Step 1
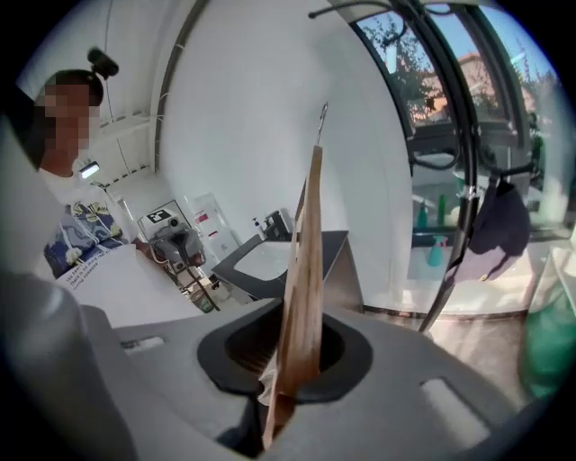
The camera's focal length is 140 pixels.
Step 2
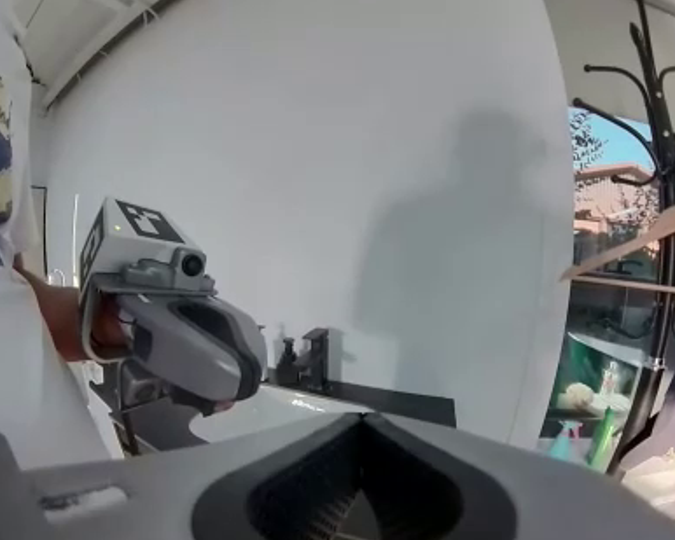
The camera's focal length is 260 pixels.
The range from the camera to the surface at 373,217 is 74.1 cm.
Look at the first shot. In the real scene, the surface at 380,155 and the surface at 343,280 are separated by 54.8 cm, point to point.
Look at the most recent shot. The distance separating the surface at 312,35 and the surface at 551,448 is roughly 175.8 cm.
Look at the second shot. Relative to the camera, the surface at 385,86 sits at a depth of 71.4 cm.
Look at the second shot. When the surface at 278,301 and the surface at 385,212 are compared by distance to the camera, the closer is the surface at 385,212.
